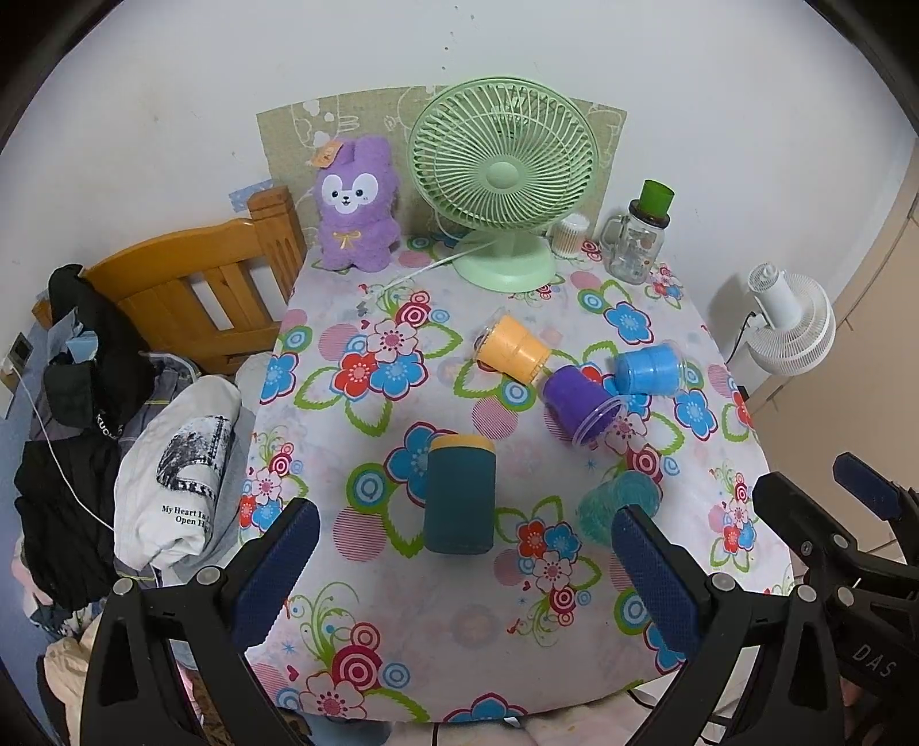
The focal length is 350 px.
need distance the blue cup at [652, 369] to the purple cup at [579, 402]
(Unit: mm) Roughly 124 millimetres in a straight line.
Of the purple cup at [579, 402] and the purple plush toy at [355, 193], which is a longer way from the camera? The more distant is the purple plush toy.
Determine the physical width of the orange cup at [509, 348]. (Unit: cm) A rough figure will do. I'd put it at 8 centimetres.
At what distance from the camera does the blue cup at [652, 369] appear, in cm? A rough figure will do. 39 centimetres from the camera.
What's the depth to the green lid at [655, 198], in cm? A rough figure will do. I'd estimate 42 centimetres.
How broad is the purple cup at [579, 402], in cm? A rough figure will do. That'd be about 6 centimetres.
